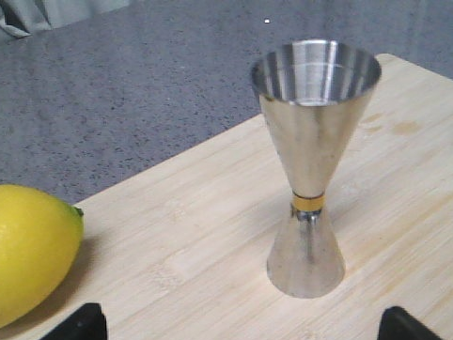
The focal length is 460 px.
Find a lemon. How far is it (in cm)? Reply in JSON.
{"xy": [11, 235], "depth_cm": 20.2}
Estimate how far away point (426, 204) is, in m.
0.275
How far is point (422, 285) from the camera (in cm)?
23.4
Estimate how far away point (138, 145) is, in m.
0.369
